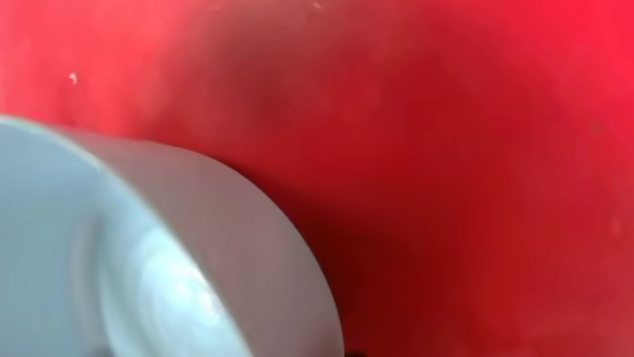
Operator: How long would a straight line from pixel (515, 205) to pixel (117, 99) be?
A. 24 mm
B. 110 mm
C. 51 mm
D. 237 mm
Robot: B
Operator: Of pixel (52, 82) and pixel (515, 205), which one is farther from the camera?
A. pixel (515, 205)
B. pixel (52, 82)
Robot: B
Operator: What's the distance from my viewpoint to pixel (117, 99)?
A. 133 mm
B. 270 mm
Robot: A
